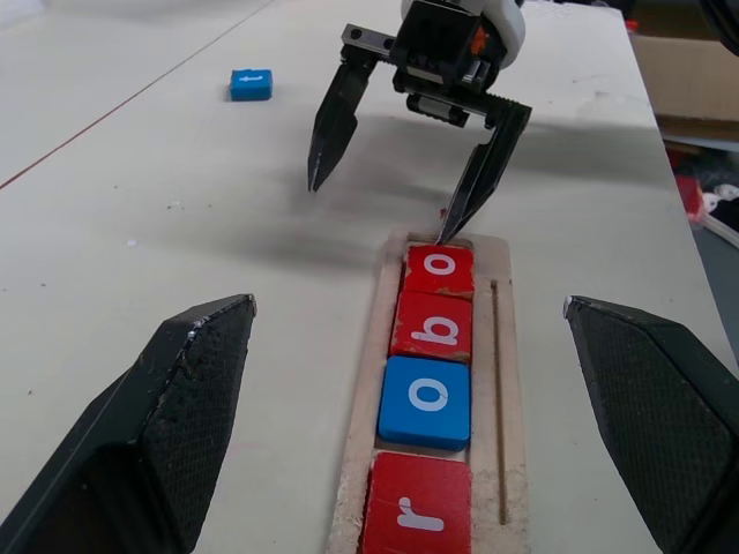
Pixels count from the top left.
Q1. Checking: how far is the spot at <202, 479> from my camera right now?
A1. 73 millimetres.

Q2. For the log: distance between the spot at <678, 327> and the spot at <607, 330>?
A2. 12 millimetres.

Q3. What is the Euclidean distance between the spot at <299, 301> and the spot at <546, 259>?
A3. 124 millimetres.

